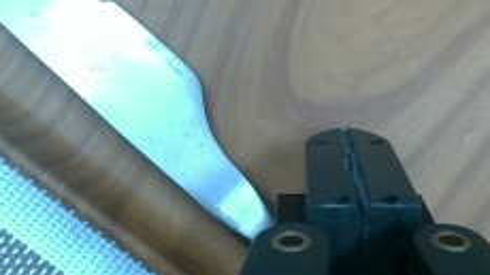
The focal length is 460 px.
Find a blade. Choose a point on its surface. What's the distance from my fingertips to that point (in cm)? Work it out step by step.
Where the fingertips would meet: pixel (352, 196), depth: about 11.2 cm
Blade: pixel (92, 43), depth: about 10.1 cm
Ahead = object depth - fingertip depth = 10.1 - 11.2 = -1.1 cm
Right of the fingertips: about -5.8 cm
Down from the fingertips: about -3.4 cm
Total distance = sqrt(ahead^2 + right^2 + down^2) = sqrt((-1.1)^2 + (-5.8)^2 + (-3.4)^2) = 6.8 cm
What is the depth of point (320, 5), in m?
0.111
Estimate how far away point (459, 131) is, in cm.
11.7
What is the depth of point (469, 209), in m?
0.117
